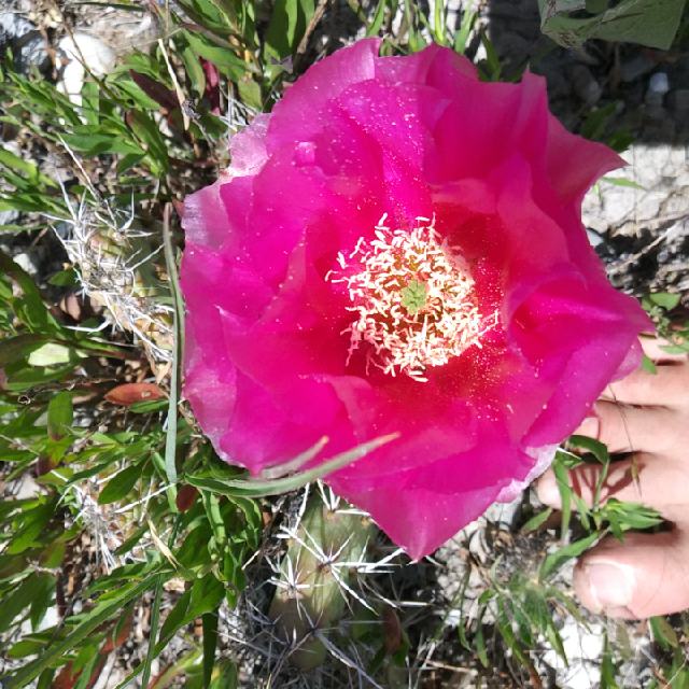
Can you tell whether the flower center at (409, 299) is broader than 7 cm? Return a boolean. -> false
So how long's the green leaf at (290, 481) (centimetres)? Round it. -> roughly 4 cm
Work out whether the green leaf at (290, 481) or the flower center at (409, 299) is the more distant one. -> the flower center
